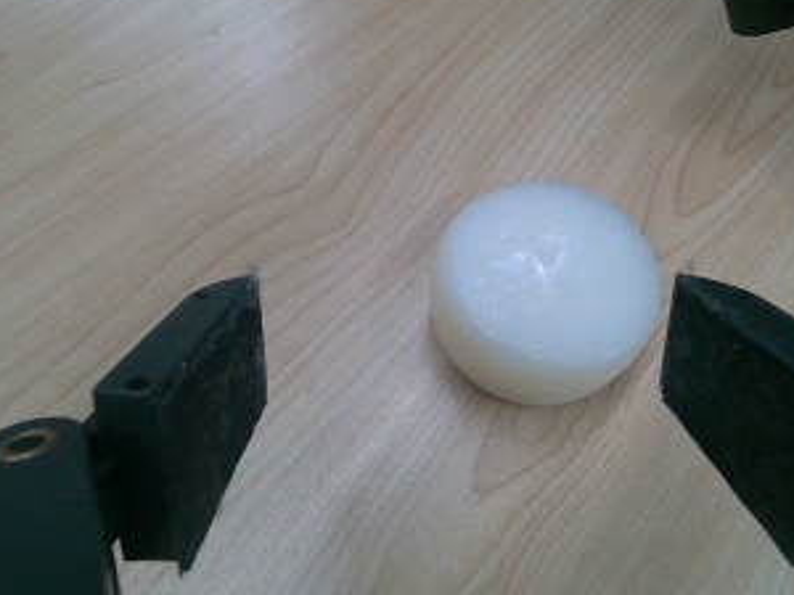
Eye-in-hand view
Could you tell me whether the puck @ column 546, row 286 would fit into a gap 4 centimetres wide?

nope

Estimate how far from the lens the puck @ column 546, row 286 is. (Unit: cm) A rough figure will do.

15 centimetres

